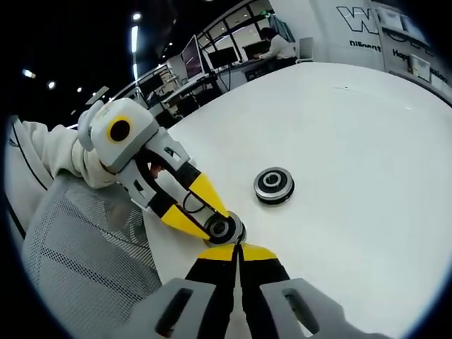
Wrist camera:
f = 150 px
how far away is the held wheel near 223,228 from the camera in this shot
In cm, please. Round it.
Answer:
About 13 centimeters from the camera.
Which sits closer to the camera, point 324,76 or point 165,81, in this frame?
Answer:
Point 324,76, I think.
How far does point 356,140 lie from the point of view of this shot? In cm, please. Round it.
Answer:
Maybe 16 centimeters.
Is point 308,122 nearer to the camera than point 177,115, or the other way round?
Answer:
I'd say point 308,122.
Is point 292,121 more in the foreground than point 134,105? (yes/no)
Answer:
No
